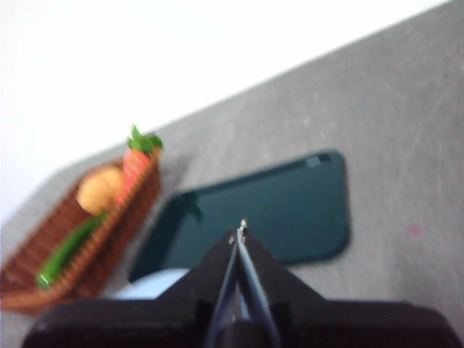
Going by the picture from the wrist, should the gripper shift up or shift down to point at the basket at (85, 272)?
down
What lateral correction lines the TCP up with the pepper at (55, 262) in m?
0.248 to the left
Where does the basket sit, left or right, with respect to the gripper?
left
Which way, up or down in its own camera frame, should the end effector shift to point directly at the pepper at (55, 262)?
down
